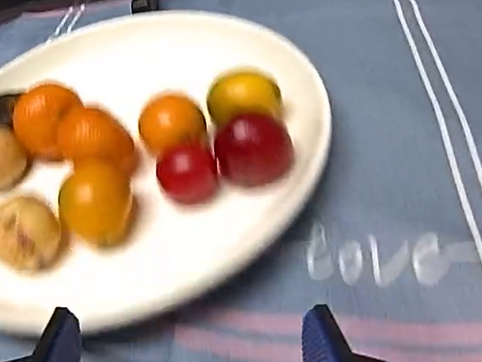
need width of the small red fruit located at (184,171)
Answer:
Approx. 1.2 inches.
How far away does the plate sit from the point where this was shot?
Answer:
Approx. 9.3 inches.
